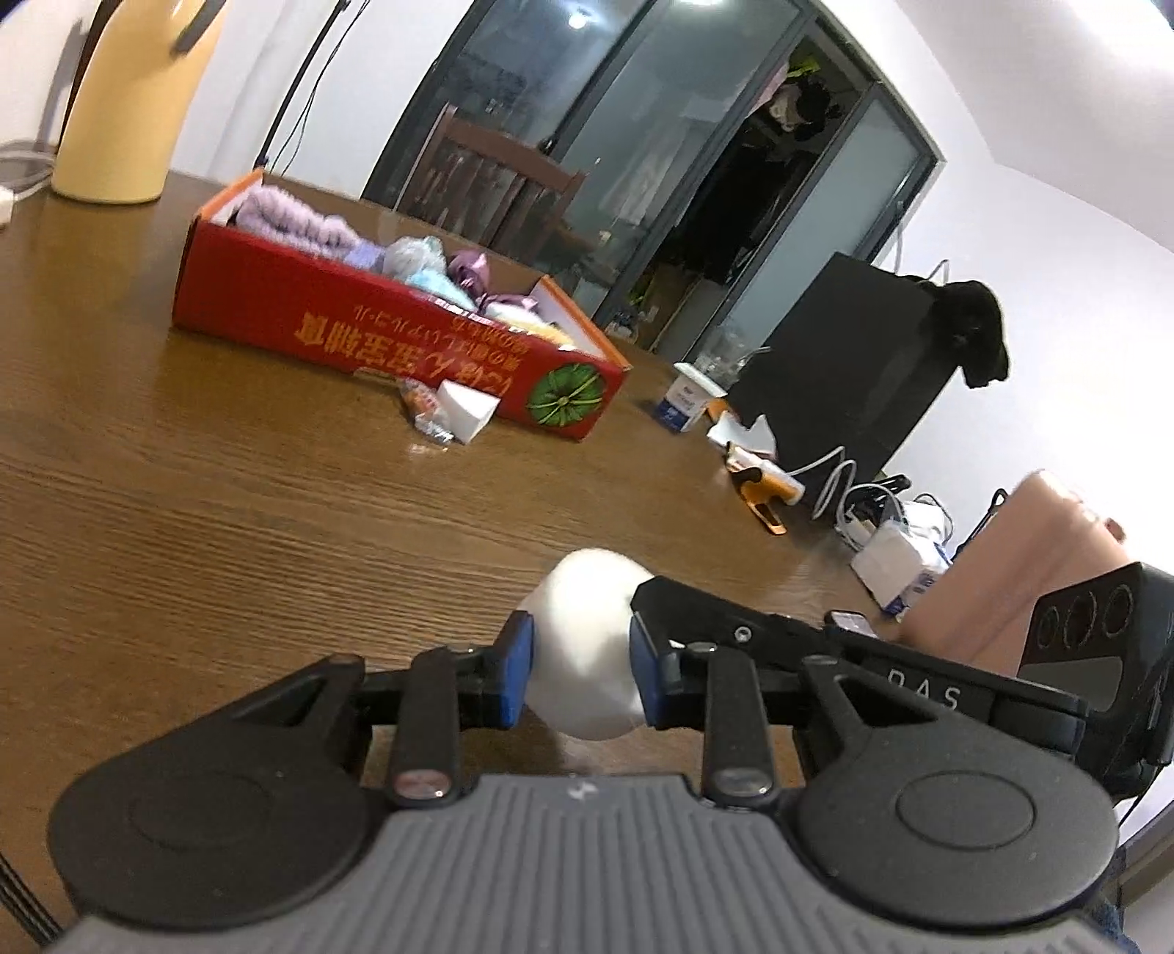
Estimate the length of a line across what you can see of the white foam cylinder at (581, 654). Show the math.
Physical size ≈ 5.7 cm
Opposite edges: (577, 737), (588, 548)
Size in pixels = √((588 - 577)² + (737 - 548)²) = 189 px
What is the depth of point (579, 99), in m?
1.720
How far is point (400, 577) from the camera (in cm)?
22.5
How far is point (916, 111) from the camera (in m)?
1.905
